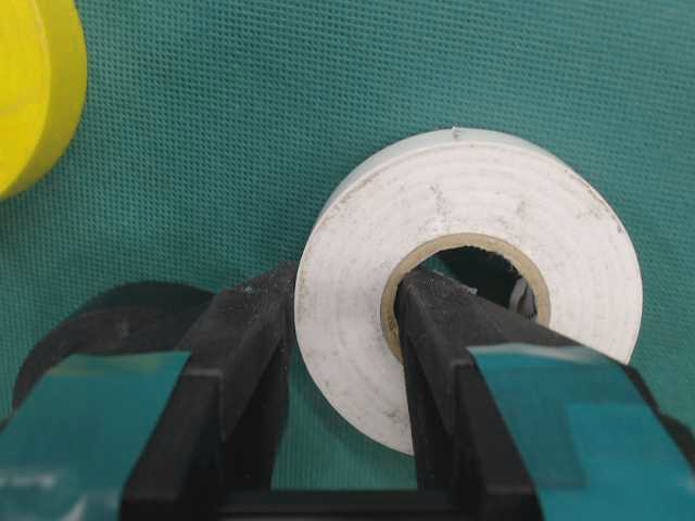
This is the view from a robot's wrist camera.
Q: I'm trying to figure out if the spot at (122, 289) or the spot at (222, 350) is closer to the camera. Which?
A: The spot at (222, 350).
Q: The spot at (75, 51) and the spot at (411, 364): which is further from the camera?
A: The spot at (75, 51).
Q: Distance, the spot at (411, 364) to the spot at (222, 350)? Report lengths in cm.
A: 4.3 centimetres.
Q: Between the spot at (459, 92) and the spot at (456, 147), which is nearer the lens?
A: The spot at (456, 147).
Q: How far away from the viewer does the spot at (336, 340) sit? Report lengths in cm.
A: 14.4 centimetres.
